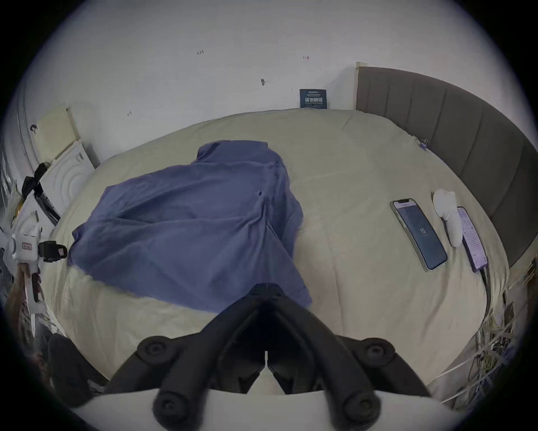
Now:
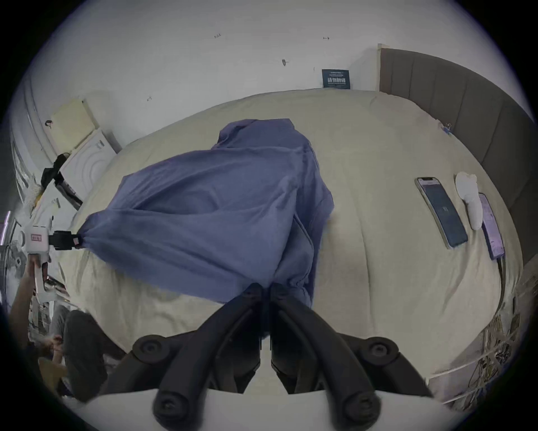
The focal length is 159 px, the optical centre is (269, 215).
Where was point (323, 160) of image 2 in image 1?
[297, 186]
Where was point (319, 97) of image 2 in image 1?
[296, 118]
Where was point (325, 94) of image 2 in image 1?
[302, 115]
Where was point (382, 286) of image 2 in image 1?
[359, 314]
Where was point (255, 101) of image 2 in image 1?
[233, 121]
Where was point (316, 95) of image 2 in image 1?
[293, 115]
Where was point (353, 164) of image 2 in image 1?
[327, 189]
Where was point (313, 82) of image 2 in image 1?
[290, 102]
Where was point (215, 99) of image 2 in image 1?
[194, 117]
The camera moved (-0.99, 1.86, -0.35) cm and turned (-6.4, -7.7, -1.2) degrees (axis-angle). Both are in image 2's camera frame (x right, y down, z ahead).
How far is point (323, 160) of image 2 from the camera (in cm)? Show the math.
In image 1: (297, 186)
Lens distortion: small
With the camera's turn undone = (297, 186) rotated by (6.4, 7.7, 1.2) degrees = (322, 167)
Shift in y = 167 - 160 = 7 px, too small to triangulate
Depth: about 27.2 cm
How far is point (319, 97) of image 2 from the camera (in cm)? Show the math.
In image 1: (296, 118)
Lens distortion: too large to triangulate
Depth: about 53.6 cm
